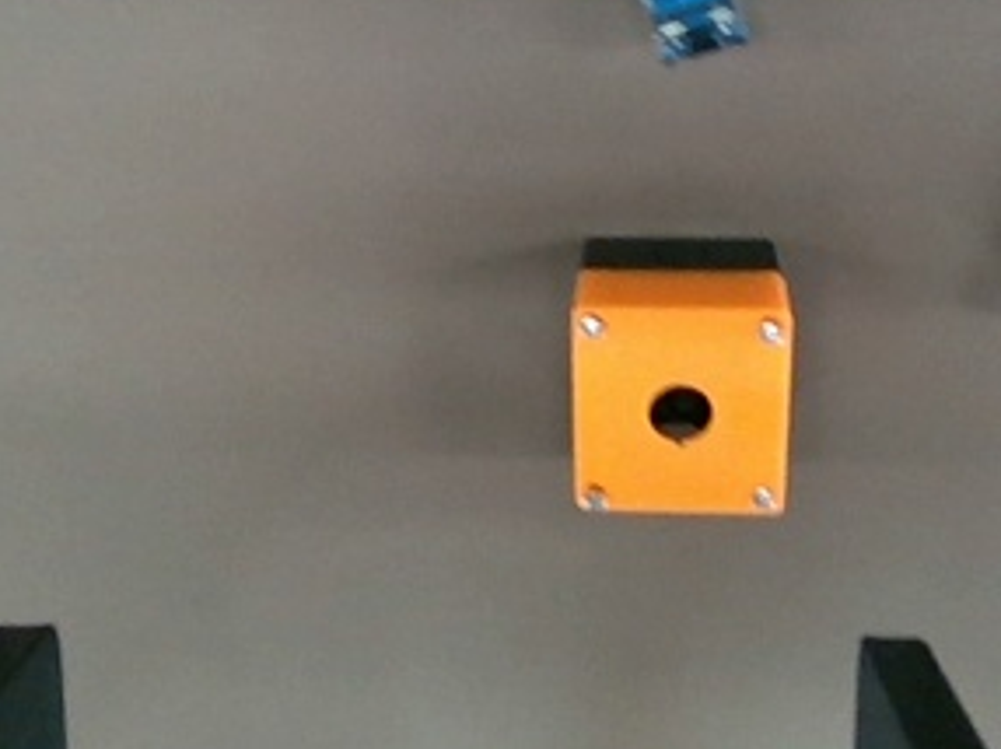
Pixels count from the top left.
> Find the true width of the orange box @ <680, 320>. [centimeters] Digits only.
7.2
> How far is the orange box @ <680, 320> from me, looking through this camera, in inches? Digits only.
17.5
